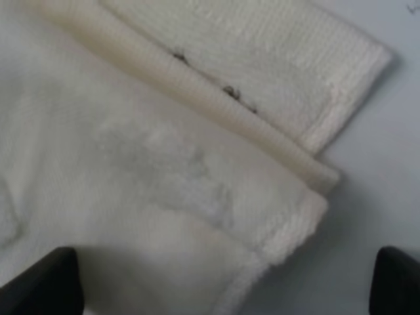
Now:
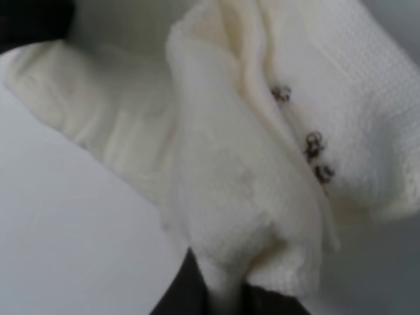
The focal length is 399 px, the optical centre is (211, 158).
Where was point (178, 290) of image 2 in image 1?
on the gripper
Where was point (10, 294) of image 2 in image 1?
out of view
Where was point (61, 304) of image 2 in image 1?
out of view
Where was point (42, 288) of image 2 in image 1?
out of view
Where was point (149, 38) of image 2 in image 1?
out of view
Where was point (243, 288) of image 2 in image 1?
on the gripper
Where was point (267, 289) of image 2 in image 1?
on the gripper
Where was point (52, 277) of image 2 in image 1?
out of view
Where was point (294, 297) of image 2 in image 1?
on the gripper
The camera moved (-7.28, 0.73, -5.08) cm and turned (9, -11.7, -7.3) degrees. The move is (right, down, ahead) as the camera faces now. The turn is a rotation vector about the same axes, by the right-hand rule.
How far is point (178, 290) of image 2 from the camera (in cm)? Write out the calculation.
In image 1: it moves with the camera, so can't triangulate
Estimated depth ≈ 9.1 cm
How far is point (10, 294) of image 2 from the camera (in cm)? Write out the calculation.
In image 1: out of view, so can't triangulate
Estimated depth ≈ 28.7 cm
